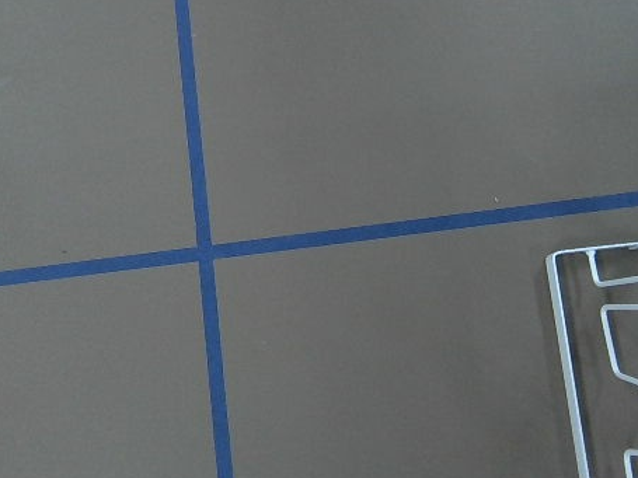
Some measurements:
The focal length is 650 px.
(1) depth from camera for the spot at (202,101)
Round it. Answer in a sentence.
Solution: The camera is 46 cm from the spot at (202,101).
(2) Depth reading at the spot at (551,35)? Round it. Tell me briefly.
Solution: Approximately 46 cm.
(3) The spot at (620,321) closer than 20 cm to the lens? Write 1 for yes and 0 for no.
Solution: 0
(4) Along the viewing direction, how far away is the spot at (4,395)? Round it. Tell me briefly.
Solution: Looks like 43 cm.
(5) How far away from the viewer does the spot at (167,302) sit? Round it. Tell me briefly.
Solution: About 44 cm from the camera.
